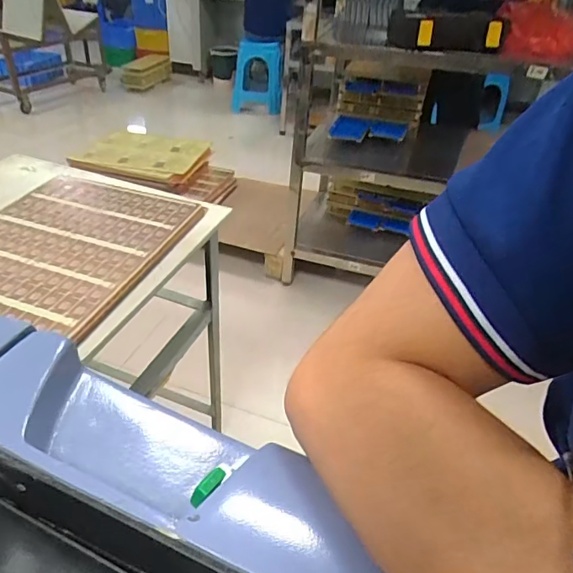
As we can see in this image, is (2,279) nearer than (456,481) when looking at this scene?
No

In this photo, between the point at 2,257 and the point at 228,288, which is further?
the point at 228,288

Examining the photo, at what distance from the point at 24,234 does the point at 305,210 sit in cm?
149.4

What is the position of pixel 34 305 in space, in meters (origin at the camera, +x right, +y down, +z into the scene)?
(-0.327, 0.024, 0.588)

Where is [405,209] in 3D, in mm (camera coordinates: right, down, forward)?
(432, -278, 1833)

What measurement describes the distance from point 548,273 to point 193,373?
1292 millimetres

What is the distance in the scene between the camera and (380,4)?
1.697 metres

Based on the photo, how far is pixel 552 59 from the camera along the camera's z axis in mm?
1428

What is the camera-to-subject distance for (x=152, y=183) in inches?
76.77

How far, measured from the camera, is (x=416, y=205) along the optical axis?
186.7cm

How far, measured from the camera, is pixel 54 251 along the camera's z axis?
2.256 ft

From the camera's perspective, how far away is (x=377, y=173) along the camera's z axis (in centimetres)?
154.2

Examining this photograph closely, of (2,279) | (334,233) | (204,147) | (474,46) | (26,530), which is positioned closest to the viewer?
(26,530)

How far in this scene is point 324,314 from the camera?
6.361 ft

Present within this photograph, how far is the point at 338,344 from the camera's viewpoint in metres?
0.230

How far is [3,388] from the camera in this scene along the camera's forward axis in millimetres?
247

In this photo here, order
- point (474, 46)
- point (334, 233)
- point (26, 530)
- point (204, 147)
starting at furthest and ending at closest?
point (204, 147) > point (334, 233) > point (474, 46) > point (26, 530)

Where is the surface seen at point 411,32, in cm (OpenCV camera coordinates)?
(31.4, -64.6, 129.7)

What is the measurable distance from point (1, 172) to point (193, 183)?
1137 mm

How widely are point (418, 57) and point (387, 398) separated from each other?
4.484 ft

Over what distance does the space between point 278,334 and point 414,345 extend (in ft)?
5.365

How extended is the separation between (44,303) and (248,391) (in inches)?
48.41

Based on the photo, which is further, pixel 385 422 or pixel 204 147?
pixel 204 147
